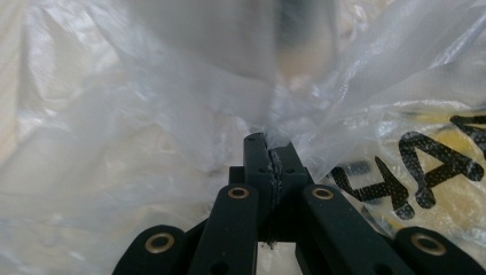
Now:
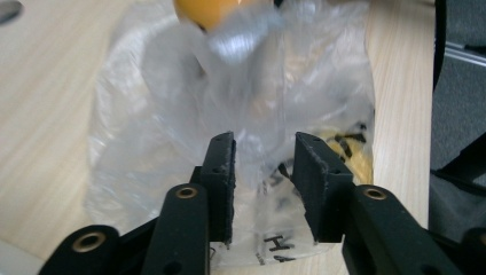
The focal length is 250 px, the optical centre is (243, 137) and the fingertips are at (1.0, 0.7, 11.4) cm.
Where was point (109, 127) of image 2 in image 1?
[48, 99]
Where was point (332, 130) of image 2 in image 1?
[449, 107]
